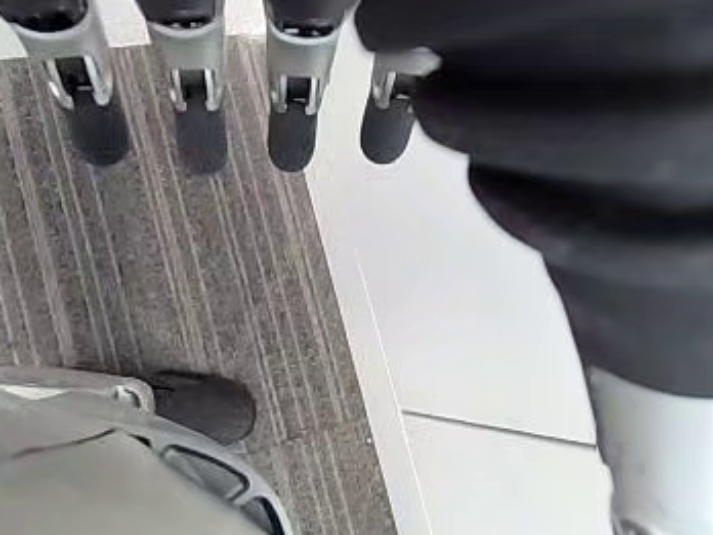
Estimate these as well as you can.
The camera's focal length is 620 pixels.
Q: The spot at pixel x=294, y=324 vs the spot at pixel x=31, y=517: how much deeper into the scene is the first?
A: 51 cm
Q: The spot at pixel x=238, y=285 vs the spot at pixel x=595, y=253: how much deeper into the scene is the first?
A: 54 cm
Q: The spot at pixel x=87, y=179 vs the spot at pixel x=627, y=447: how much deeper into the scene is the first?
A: 49 cm
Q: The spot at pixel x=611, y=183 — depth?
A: 6 cm
